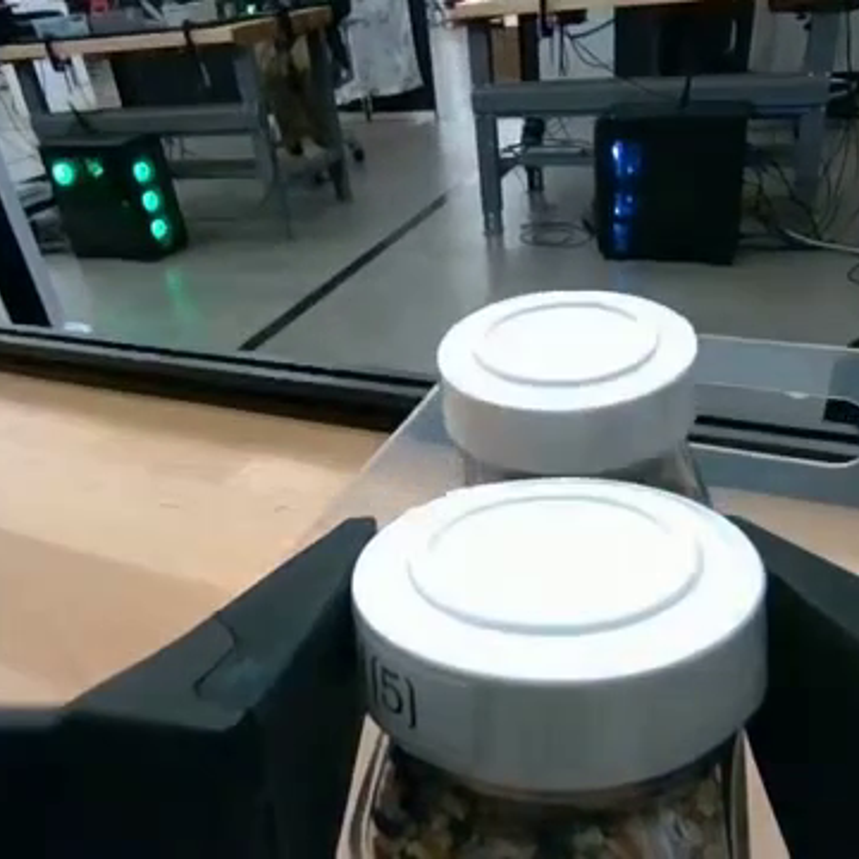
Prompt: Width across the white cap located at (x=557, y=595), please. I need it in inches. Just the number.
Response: 1.6

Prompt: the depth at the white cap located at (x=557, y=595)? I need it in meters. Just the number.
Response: 0.080

